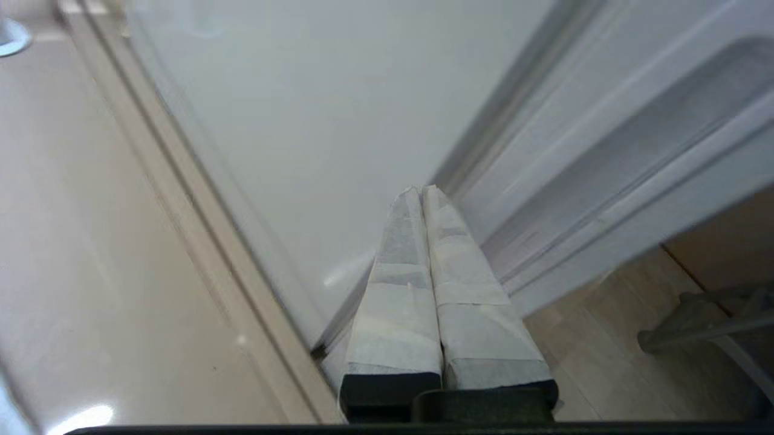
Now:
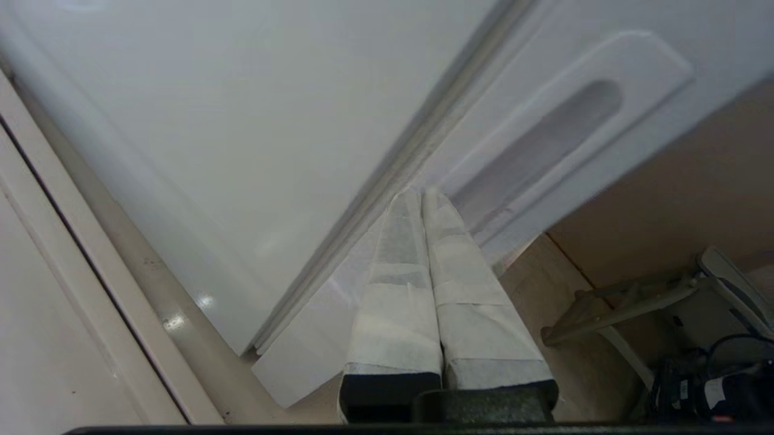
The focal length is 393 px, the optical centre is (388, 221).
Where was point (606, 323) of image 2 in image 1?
[721, 332]
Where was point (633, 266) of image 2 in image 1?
[758, 269]
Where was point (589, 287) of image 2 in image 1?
[698, 290]
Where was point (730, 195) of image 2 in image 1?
out of view
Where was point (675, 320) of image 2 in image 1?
out of view
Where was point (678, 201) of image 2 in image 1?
out of view
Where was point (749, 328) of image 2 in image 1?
out of view
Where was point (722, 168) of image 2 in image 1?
out of view
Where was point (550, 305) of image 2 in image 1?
[650, 307]
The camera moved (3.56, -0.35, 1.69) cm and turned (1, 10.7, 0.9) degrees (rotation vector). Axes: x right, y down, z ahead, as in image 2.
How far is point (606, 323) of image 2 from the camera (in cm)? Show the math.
In image 1: (721, 332)
Lens distortion: small
With the camera's turn undone = (721, 332) rotated by (-1, -10.7, -0.9) degrees = (614, 321)
Shift in x = 614 - 606 = 8 px, too small to triangulate
Depth ~ 121.5 cm
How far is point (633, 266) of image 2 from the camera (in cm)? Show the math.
In image 1: (758, 269)
Lens distortion: small
With the camera's turn undone = (758, 269) rotated by (-1, -10.7, -0.9) degrees = (640, 264)
Shift in x = 640 - 633 = 7 px, too small to triangulate
Depth ~ 133.7 cm
